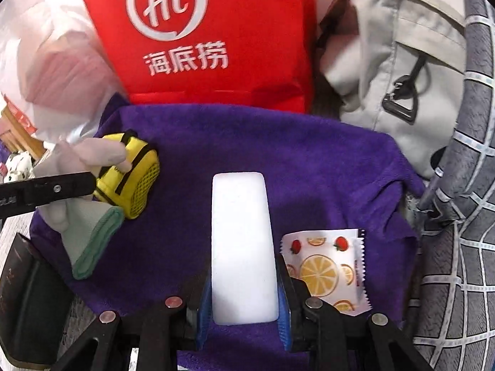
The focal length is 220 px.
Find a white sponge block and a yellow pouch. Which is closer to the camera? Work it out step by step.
White sponge block: pixel (241, 243), depth: about 9.9 cm
Yellow pouch: pixel (135, 179), depth: about 17.9 cm
Compare the depths: 9.9 < 17.9
Answer: white sponge block
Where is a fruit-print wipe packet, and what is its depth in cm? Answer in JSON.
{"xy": [325, 268], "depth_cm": 13.5}
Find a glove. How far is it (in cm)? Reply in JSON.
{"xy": [78, 161], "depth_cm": 14.3}
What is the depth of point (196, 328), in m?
0.067
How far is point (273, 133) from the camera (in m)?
0.196
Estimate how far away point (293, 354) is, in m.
0.115
